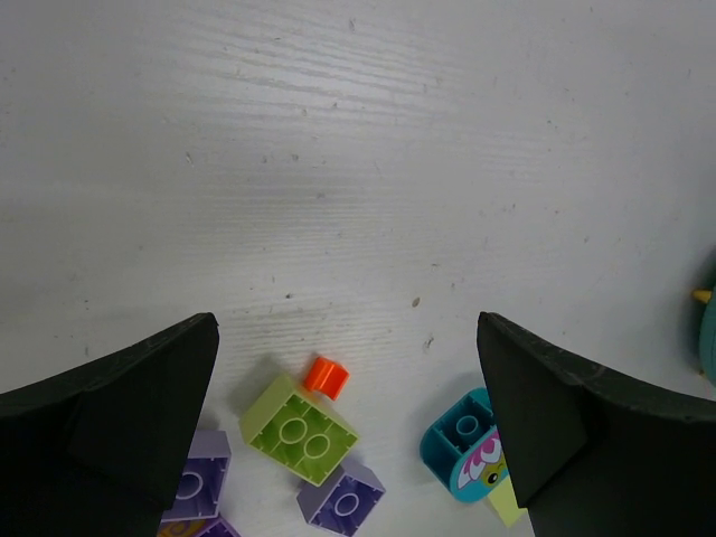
Operator: Depth estimate for the orange stud, please.
a: 47.1cm
b: 218.8cm
c: 101.5cm
d: 21.9cm
Robot: d
Operator: Can you tell me whether the lime green brick @ 300,430 or the teal printed brick @ 464,442 is closer to the camera?
a: the teal printed brick
b: the lime green brick
Robot: b
Operator: Can the hand, opened 5cm, get around the orange stud?
a: Yes
b: No
Robot: a
Operator: How wide must the gripper open to fit around the lime green brick @ 300,430?
a: 0.3cm
b: 0.7cm
c: 3.3cm
d: 1.5cm
Robot: c
Operator: depth from camera for the purple brick @ 341,501
a: 22.6cm
b: 32.2cm
Robot: a
Operator: From the image, estimate how long the lime green brick @ 300,430 really is.
a: 10.9cm
b: 1.1cm
c: 2.4cm
d: 5.1cm
Robot: d
